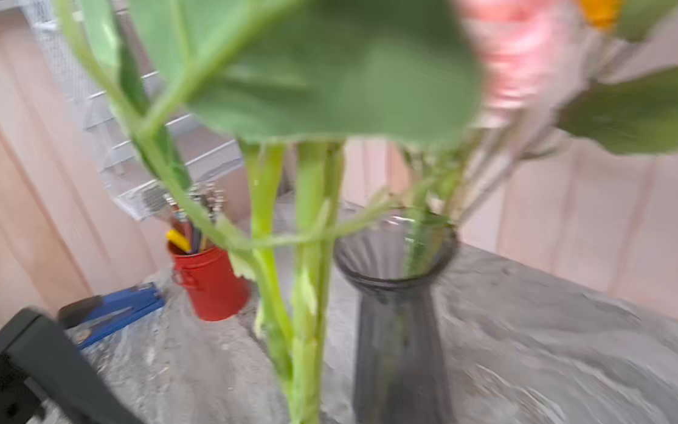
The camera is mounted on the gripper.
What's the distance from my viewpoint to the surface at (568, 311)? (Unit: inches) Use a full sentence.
Seen from the camera, the surface at (568, 311) lies at a depth of 20.9 inches.
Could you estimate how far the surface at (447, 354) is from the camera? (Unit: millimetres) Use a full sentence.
Measured from the camera, the surface at (447, 354) is 493 millimetres away.
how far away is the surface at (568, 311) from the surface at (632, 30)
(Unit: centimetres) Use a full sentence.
As the crow flies, the surface at (632, 30) to the surface at (568, 311) is 39.4 centimetres.
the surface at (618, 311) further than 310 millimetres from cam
yes
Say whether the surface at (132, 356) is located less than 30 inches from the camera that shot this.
yes
